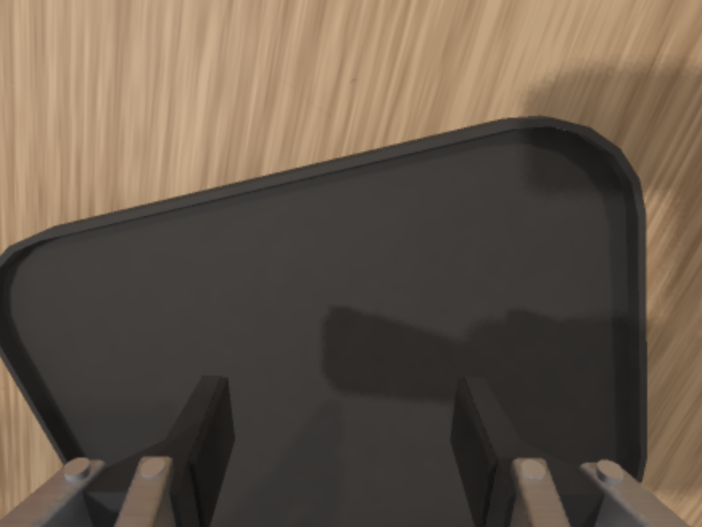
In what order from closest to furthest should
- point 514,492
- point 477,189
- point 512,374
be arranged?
point 514,492, point 477,189, point 512,374

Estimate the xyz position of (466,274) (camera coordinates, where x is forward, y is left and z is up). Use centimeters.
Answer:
(17.7, -4.4, -0.4)

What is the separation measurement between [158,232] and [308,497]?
143mm

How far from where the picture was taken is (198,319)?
7.39 inches

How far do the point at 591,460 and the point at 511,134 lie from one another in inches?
5.90

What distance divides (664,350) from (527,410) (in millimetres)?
59

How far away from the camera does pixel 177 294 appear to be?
18.4 centimetres

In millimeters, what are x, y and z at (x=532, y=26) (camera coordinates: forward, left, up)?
(150, -58, 75)

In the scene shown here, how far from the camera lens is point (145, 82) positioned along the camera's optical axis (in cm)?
15.8

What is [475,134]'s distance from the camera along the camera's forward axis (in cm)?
15.2

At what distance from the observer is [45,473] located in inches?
8.83

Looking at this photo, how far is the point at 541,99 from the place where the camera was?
0.516 feet

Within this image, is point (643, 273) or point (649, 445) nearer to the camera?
point (643, 273)

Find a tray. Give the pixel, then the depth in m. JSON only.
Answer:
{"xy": [346, 332], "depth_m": 0.188}

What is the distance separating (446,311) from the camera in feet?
0.601

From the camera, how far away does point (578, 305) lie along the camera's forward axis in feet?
0.593

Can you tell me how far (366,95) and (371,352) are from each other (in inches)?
3.91

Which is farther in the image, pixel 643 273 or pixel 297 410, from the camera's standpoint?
pixel 297 410
